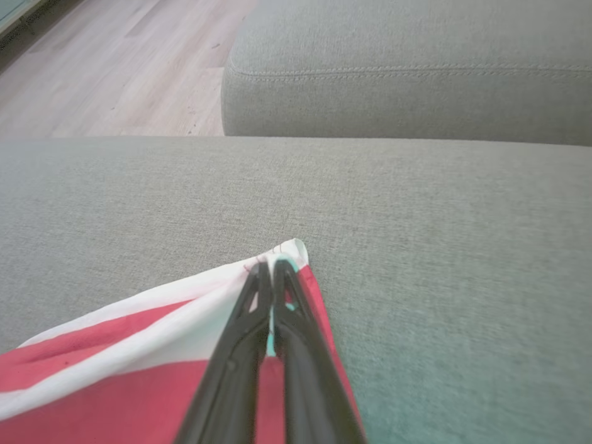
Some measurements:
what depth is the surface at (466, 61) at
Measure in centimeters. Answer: 34.3
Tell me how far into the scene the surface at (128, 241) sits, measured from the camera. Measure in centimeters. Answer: 21.2
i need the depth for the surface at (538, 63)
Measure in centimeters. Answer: 32.7
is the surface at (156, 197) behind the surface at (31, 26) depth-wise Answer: No.
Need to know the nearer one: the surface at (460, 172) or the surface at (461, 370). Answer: surface at (461, 370)
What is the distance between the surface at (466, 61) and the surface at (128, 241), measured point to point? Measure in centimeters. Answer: 36.9
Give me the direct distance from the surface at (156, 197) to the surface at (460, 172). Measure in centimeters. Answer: 21.5
